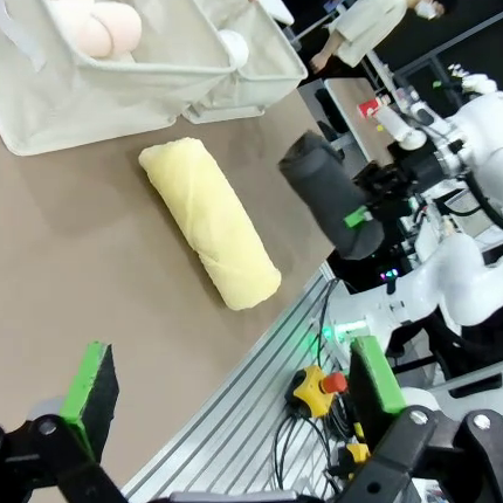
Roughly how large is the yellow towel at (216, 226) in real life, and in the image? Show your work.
Physical size ≈ 21.1 cm
Opposite edges: (166, 144), (262, 299)
Apparent size = √((262 - 166)² + (299 - 144)²) = 182 px
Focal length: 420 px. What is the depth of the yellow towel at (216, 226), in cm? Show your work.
Depth = focal length · physical size / apparent size = 420 · 21.1 / 182 = 48.7 cm
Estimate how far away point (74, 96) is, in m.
0.346
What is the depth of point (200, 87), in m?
0.510
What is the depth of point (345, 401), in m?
0.877
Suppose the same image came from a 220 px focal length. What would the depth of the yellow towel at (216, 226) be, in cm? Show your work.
Depth = focal length · physical size / apparent size = 220 · 21.1 / 182 = 25.5 cm
